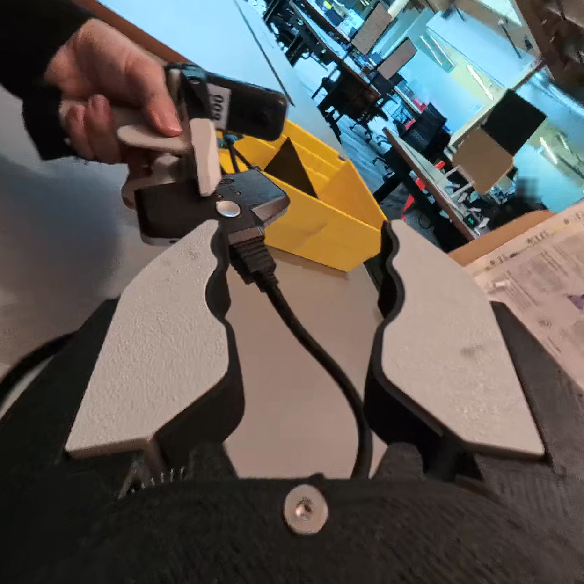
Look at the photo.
lens-to-yellow bin near x=322, y=207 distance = 18.1 inches
sensor-to-spot at x=55, y=262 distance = 11.7 inches
the pale grey counter near x=1, y=284 depth from viewpoint = 10.4 inches
